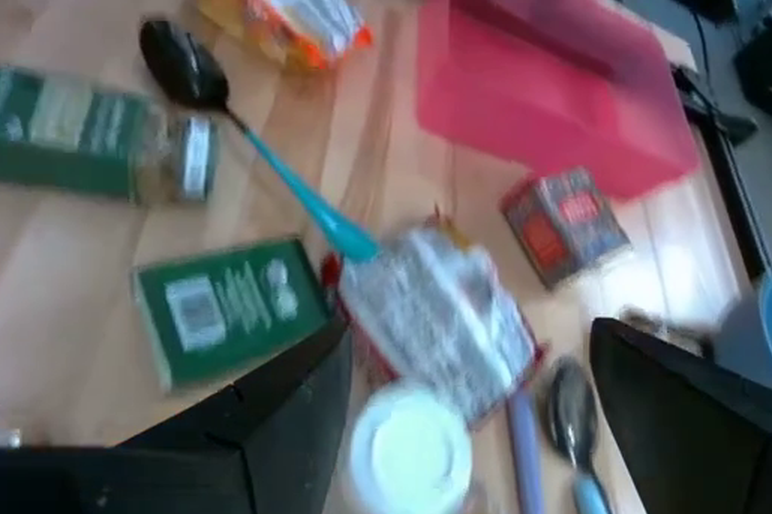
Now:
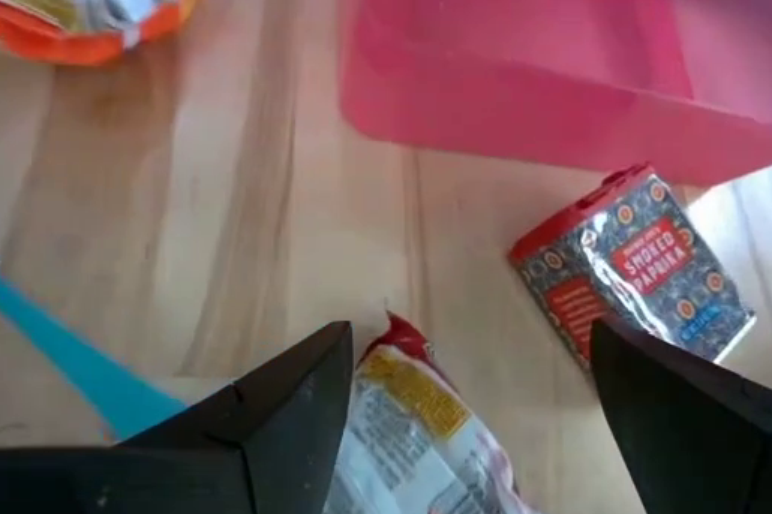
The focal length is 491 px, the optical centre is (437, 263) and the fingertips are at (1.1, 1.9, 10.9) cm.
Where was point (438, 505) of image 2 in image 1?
[463, 274]
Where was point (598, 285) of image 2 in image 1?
[549, 215]
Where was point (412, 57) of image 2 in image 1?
[467, 85]
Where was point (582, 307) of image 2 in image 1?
[540, 231]
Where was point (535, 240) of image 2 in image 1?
[518, 194]
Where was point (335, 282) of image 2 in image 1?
[408, 196]
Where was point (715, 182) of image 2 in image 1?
[631, 195]
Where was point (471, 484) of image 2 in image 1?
[479, 271]
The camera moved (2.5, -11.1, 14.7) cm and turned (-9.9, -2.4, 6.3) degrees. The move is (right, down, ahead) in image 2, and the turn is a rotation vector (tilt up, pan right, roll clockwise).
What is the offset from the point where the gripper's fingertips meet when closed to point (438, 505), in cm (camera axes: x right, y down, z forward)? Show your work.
Same point in image 1: (463, 274)
Lens distortion: small
Without the rotation = (463, 274) rotated by (9.9, 2.4, -6.3) degrees = (480, 185)
Parallax in y = 185 - 505 = -320 px
Pixels from centre = 185 - 263 = -78 px
Depth = (focal length * move down - pixels from centre * move ahead) / parallax = (491 * (-11.1) - (-78) * 14.7) / (-320) = (-5450.1 - (-1146.6)) / (-320) = -4303.5 / (-320) = 13.4 cm
Right of the camera = (x - centre x) * depth / focal length = (438 - 437) * 13.4 / 491 = 0.0 cm
Down from the camera = (y - centre y) * depth / focal length = (505 - 263) * 13.4 / 491 = 6.6 cm
From the fingertips = (right, down, depth) - fingertips = (0.0, 6.6, 13.4) - (1.1, 1.9, 10.9) = (-1.1, 4.7, 2.5) cm
Between the fingers? no
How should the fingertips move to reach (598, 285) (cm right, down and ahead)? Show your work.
Same point in image 1: (549, 215)
Lens distortion: small
Without the rotation = (549, 215) rotated by (9.9, 2.4, -6.3) degrees = (564, 112)
Parallax in y = 112 - 285 = -173 px
Pixels from centre = 112 - 263 = -151 px
Depth = (focal length * move down - pixels from centre * move ahead) / parallax = (491 * (-11.1) - (-151) * 14.7) / (-173) = (-5450.1 - (-2219.7)) / (-173) = -3230.4 / (-173) = 18.7 cm
Right of the camera = (x - centre x) * depth / focal length = (598 - 437) * 18.7 / 491 = 6.1 cm
Down from the camera = (y - centre y) * depth / focal length = (285 - 263) * 18.7 / 491 = 0.8 cm
From the fingertips = (right, down, depth) - fingertips = (6.1, 0.8, 18.7) - (1.1, 1.9, 10.9) = (5.0, -1.1, 7.8) cm
Between the fingers? no
